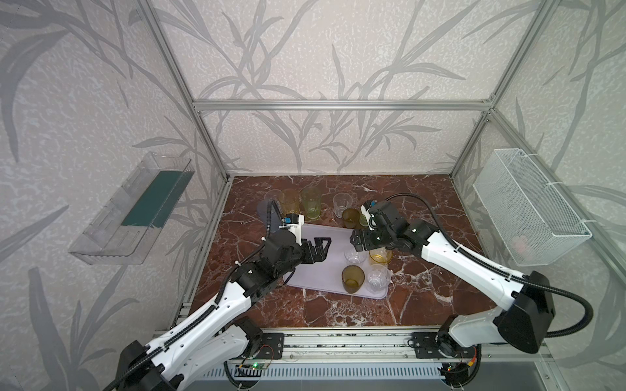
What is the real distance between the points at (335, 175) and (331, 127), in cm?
27.1
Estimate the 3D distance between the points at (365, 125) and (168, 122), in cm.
76.7
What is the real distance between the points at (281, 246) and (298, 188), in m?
0.655
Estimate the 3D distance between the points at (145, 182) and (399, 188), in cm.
102.4
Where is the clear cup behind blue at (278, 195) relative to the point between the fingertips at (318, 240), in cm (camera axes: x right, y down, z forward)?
-18.7, -14.5, 28.5
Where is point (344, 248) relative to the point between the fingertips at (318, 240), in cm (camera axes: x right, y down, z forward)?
9.3, 5.1, 11.6
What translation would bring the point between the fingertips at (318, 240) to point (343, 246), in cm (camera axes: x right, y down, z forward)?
8.8, 4.6, 12.2
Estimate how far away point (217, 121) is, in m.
1.043
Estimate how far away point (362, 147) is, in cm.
116.7
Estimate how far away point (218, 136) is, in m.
1.099
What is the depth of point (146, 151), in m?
0.755
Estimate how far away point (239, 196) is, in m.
1.158
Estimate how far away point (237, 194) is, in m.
1.165
